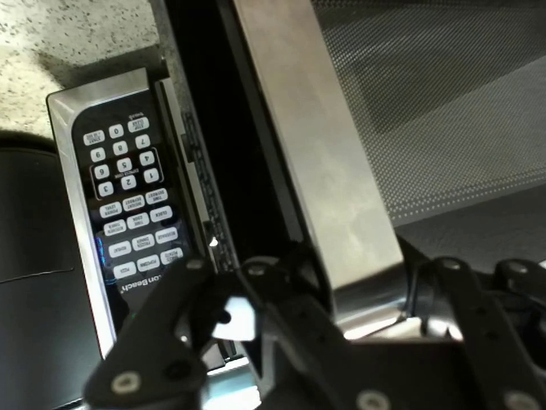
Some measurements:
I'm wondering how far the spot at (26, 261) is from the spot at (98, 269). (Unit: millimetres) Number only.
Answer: 147
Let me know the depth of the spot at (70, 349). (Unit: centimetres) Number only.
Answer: 41.9
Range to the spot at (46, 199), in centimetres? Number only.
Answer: 44.9
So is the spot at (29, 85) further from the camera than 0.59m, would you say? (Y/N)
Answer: N
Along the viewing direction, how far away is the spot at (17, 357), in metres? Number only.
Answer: 0.389
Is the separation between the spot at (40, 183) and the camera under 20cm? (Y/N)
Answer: N
